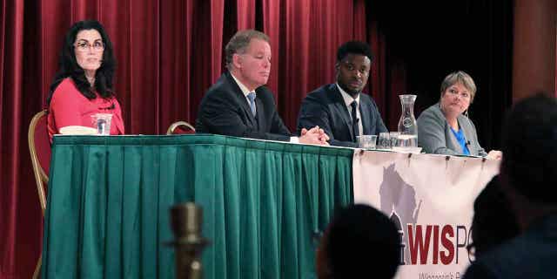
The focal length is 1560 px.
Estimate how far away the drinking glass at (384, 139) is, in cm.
765.2
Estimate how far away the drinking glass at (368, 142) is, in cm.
735.2
